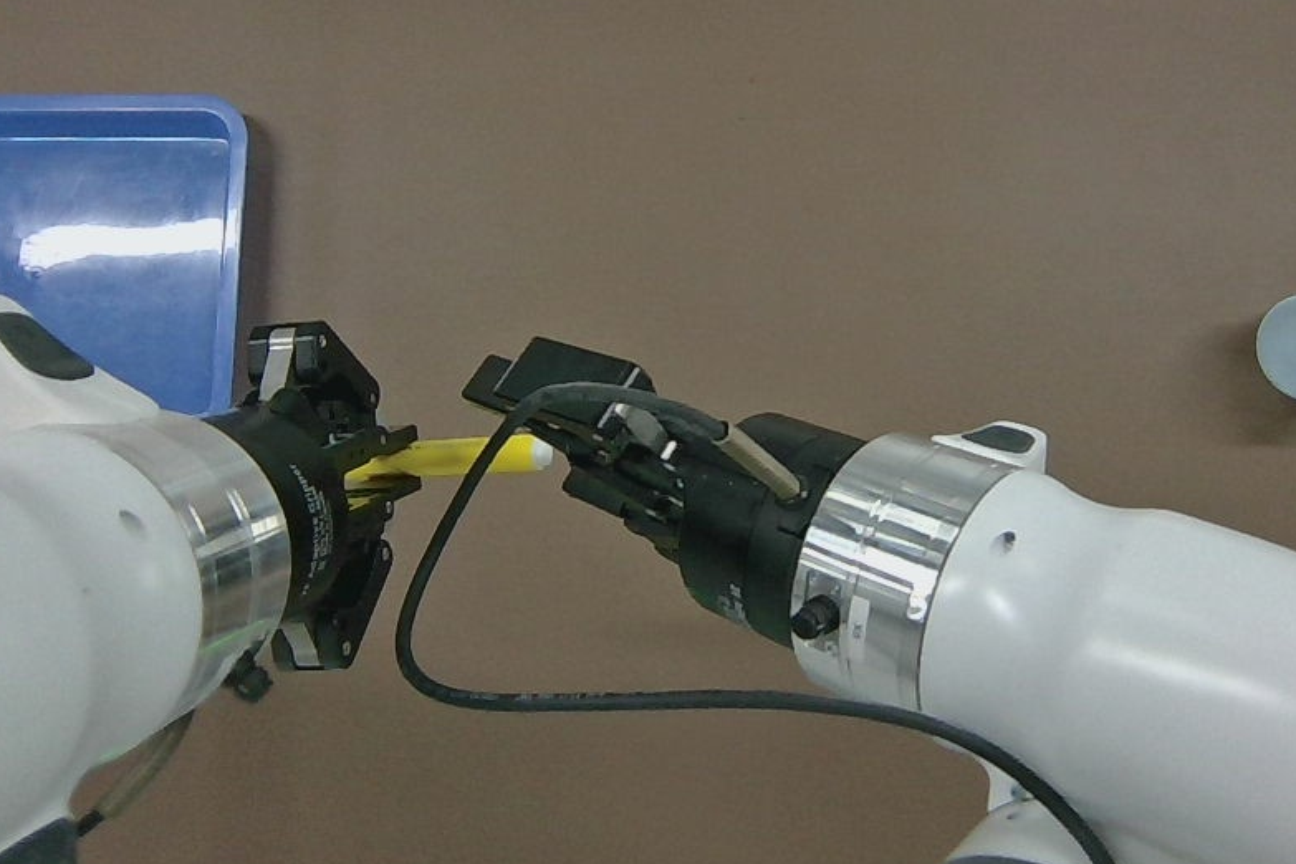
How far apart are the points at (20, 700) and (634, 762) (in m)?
0.659
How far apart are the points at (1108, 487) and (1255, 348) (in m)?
0.159
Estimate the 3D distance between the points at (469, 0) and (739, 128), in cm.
24.6
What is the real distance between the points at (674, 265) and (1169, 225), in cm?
39.2
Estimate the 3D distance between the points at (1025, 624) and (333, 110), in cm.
74.9
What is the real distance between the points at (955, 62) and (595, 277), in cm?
33.8
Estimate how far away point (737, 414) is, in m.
0.866
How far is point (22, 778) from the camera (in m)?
0.232
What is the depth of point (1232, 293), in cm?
88.8
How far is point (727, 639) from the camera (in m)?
0.847
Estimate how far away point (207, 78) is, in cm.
89.5
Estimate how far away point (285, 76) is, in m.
0.896
